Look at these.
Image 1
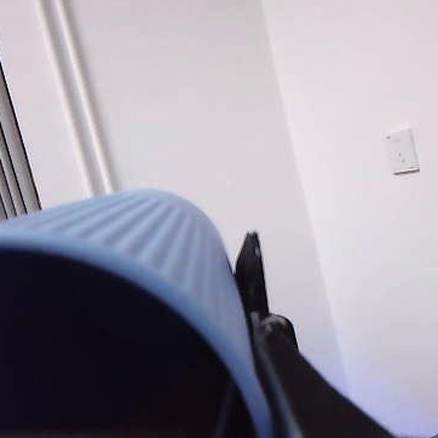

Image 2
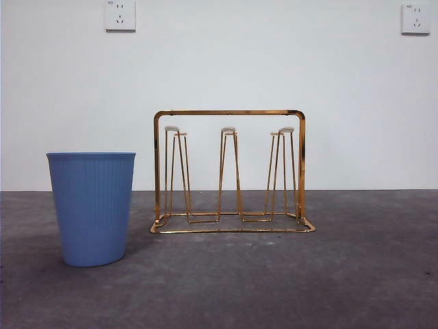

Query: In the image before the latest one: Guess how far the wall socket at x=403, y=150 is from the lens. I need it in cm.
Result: Roughly 108.1cm
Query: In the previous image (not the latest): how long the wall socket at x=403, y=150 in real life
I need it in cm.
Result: Roughly 9.1cm
